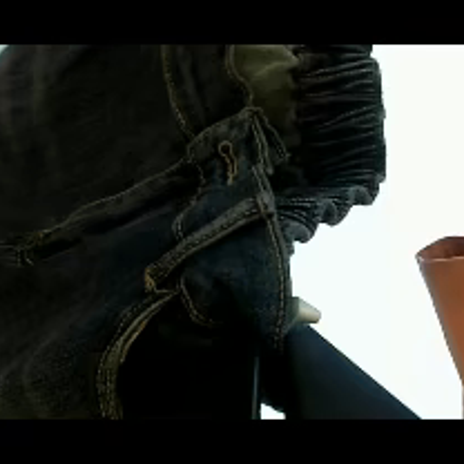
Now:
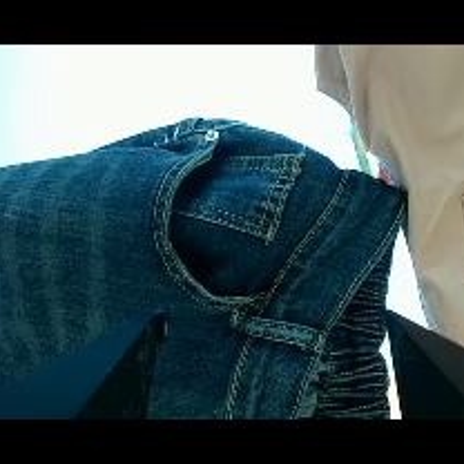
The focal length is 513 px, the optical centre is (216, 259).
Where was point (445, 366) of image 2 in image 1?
on the gripper
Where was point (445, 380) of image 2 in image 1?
on the gripper
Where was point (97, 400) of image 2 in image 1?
on the gripper
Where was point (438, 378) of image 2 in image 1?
on the gripper
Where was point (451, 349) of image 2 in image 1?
on the gripper
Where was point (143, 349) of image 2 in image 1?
on the gripper
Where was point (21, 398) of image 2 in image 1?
on the gripper
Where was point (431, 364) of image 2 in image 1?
on the gripper
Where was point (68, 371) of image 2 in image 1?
on the gripper
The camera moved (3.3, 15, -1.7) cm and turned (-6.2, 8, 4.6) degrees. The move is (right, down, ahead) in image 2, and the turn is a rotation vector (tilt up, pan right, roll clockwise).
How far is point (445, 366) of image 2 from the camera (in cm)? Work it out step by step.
Same point in image 1: it moves with the camera, so can't triangulate
Depth ≈ 12.2 cm
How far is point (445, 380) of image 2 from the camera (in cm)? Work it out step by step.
Same point in image 1: it moves with the camera, so can't triangulate
Depth ≈ 12.1 cm
